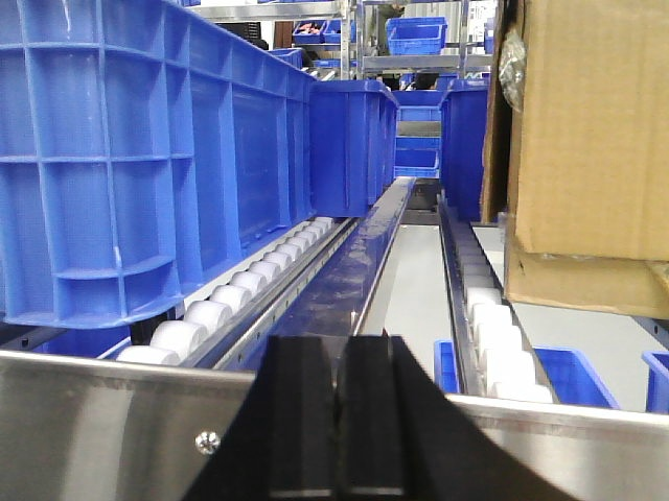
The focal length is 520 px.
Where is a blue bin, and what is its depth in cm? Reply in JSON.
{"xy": [351, 150], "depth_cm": 60.1}
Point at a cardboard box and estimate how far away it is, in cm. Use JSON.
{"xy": [577, 164], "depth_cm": 29.9}
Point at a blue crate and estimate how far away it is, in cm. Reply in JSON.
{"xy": [180, 174], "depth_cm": 29.2}
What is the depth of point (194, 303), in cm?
34.2
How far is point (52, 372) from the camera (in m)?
0.203
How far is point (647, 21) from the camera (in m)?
0.276
